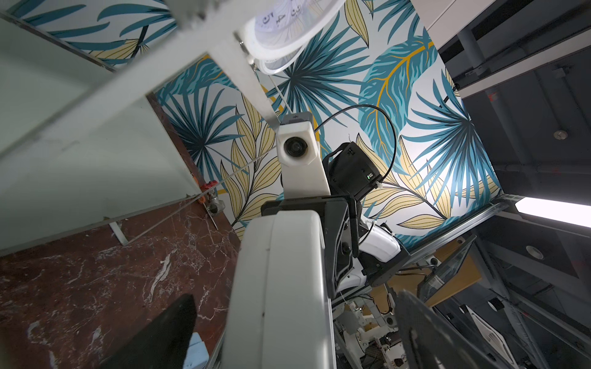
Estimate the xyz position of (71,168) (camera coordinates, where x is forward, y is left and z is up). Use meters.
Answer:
(0.177, 0.192, 0.012)

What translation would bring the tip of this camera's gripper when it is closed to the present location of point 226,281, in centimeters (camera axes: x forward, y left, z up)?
(47.9, 19.1, -20.4)

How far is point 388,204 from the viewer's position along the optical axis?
0.79 m

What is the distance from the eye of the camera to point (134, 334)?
0.31 metres

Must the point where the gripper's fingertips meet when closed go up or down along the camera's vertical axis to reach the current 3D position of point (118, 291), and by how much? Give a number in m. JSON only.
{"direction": "down", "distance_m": 0.105}

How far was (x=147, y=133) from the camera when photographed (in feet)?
0.98

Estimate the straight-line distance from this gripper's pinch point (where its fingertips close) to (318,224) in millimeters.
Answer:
35

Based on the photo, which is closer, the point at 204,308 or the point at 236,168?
the point at 204,308

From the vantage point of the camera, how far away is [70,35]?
0.50 metres

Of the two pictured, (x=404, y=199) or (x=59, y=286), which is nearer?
(x=59, y=286)

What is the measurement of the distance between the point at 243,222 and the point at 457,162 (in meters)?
0.84

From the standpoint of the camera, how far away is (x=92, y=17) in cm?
49.2

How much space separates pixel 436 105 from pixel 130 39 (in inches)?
39.35

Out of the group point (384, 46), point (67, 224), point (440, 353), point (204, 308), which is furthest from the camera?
point (384, 46)

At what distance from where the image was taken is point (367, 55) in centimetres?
73.4

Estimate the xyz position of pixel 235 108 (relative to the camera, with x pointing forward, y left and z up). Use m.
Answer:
(0.775, 0.224, 0.263)

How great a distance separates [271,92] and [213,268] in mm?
584

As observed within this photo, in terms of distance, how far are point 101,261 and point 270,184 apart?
53.7 cm

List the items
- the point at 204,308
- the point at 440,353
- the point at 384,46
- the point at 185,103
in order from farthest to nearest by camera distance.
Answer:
1. the point at 185,103
2. the point at 384,46
3. the point at 204,308
4. the point at 440,353

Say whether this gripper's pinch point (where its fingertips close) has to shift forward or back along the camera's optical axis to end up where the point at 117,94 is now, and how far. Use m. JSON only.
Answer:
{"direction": "back", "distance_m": 0.036}

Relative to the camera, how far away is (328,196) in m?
0.22

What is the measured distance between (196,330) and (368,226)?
0.39 metres

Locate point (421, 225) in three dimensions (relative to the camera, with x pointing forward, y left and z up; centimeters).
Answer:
(79.3, -48.4, -15.2)

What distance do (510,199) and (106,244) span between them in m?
1.13

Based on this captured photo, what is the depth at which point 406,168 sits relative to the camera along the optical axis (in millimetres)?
768

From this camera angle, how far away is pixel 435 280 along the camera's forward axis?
0.67 m

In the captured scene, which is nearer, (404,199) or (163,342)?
(163,342)
